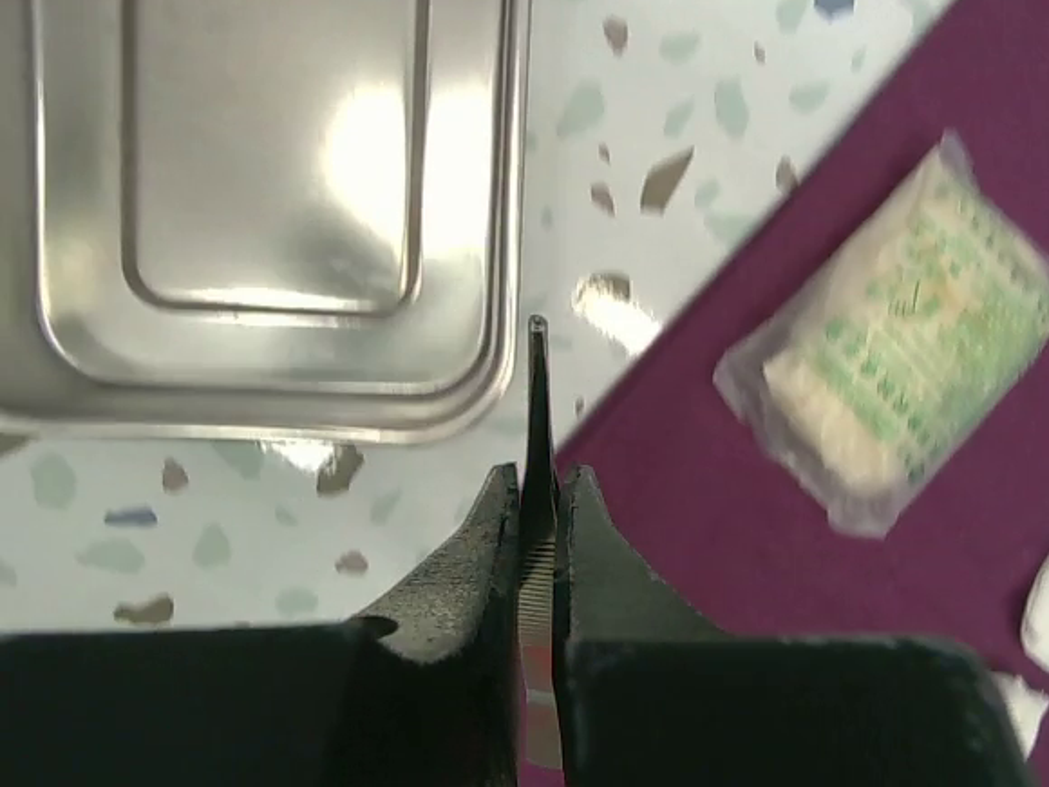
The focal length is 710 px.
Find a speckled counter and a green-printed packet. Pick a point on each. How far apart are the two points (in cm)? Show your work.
Speckled counter: pixel (724, 82), depth ≈ 25.0 cm
Green-printed packet: pixel (896, 355), depth ≈ 23.8 cm
Gap in the image plane ≈ 11.2 cm
Depth gap = 25.0 - 23.8 = 1.2 cm
Straight-line distance = √(gap in the image plane² + depth gap²) = √(11.2² + 1.2²) = 11.3 cm
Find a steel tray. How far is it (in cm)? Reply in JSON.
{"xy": [274, 120], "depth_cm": 22.9}
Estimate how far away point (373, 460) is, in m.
0.245
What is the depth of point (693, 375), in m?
0.254
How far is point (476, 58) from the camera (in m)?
0.236
